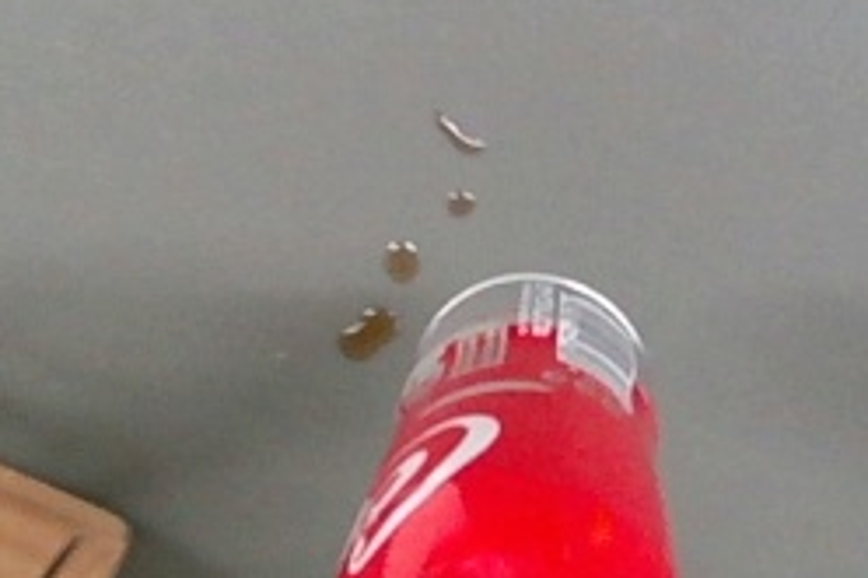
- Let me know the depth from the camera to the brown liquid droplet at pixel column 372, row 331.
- 451 mm
